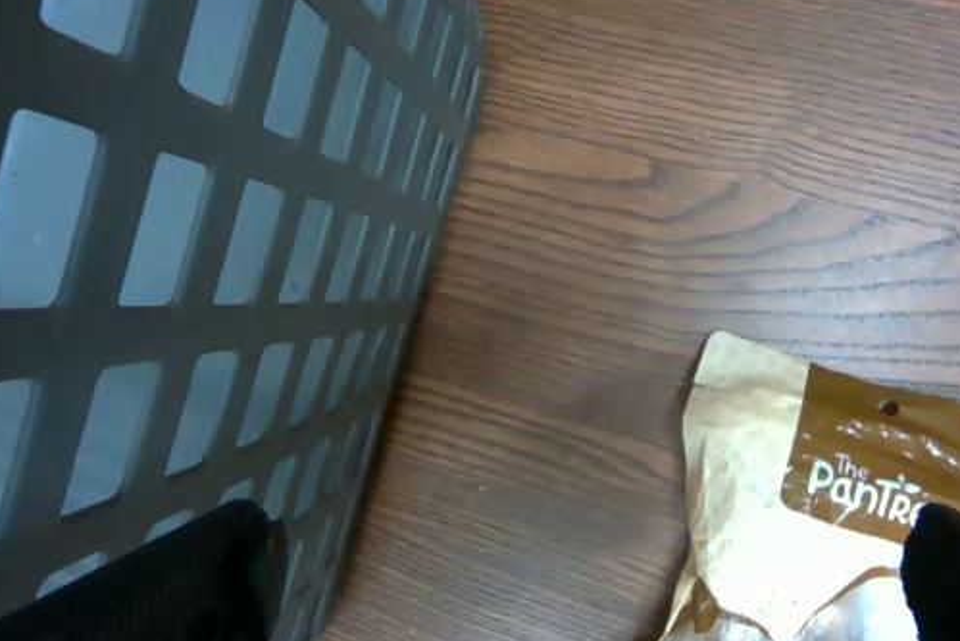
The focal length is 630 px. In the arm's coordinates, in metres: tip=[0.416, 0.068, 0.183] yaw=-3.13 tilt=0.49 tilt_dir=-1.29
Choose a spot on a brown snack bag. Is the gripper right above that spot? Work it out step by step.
Brown snack bag: at (826, 451)
Where the gripper would land: (629, 400)
Offset right in the image ≈ 0.078 m
Offset up in the image ≈ -0.015 m
Image right, in the arm's axes = (cos(yaw), sin(yaw)) = (cos(-3.13), sin(-3.13)) = (-1.000, -0.012)
Image up, in the arm's axes = (-sin(yaw), cos(yaw)) = (0.012, -1.000)
Move = offset right · image right + offset up · image up = 0.078 · (-1.000, -0.012) + (-0.015) · (0.012, -1.000) = (-0.078, 0.014) m
Target = tip + move = (0.416, 0.068) + (-0.078, 0.014) = (0.338, 0.082) m
Distance to move = √((-0.078)² + 0.014²) = 0.079 m
Lined up (within 0.02 m)? 0.079 ≥ 0.02, so no
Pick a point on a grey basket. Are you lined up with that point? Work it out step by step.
Grey basket: at (218, 114)
Where the gripper would land: (629, 400)
Offset right in the image ≈ -0.066 m
Offset up in the image ≈ 0.071 m
Image right, in the arm's axes = (cos(yaw), sin(yaw)) = (cos(-3.13), sin(-3.13)) = (-1.000, -0.012)
Image up, in the arm's axes = (-sin(yaw), cos(yaw)) = (0.012, -1.000)
Move = offset right · image right + offset up · image up = -0.066 · (-1.000, -0.012) + 0.071 · (0.012, -1.000) = (0.067, -0.070) m
Target = tip + move = (0.416, 0.068) + (0.067, -0.070) = (0.483, -0.002) m
Distance to move = √(0.067² + (-0.070)²) = 0.097 m
Lined up (within 0.02 m)? 0.097 ≥ 0.02, so no
